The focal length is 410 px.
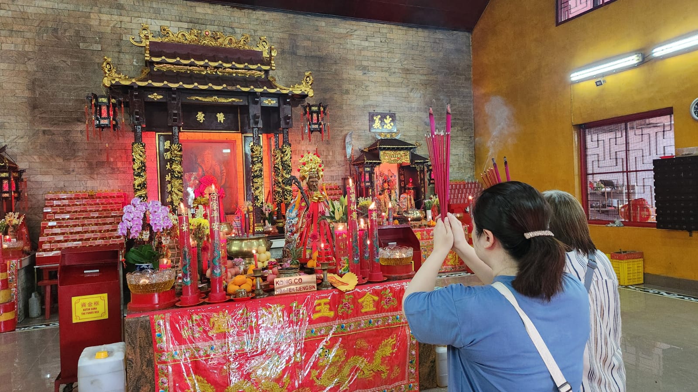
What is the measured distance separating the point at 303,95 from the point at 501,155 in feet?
16.0

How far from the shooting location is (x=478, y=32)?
32.9ft

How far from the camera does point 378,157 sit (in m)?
8.60

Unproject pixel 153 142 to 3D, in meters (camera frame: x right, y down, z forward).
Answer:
(-3.62, -1.00, 7.55)

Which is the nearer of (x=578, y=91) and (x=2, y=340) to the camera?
(x=2, y=340)

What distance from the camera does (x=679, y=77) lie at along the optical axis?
221 inches

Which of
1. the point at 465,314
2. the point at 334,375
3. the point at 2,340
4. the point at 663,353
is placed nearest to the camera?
the point at 465,314

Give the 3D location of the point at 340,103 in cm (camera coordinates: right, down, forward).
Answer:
(-20, -208, 912)

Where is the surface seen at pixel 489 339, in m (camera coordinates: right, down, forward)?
(0.35, 0.35, 1.00)

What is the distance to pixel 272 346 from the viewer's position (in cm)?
229

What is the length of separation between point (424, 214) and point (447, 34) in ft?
15.5

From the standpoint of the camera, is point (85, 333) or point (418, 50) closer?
point (85, 333)

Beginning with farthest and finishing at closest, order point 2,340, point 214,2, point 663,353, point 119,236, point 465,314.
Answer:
point 214,2 > point 119,236 > point 2,340 > point 663,353 > point 465,314

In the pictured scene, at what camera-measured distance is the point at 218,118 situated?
291 inches

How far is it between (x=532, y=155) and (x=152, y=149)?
741cm

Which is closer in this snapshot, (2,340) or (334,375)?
(334,375)

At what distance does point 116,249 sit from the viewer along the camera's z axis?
288 cm

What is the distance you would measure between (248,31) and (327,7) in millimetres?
1838

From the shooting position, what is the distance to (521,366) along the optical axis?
3.27 feet

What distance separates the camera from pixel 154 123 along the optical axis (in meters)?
7.11

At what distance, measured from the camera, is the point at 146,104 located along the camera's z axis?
6.94 m

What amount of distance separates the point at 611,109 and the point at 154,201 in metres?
6.91

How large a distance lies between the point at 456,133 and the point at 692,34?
5.12 m
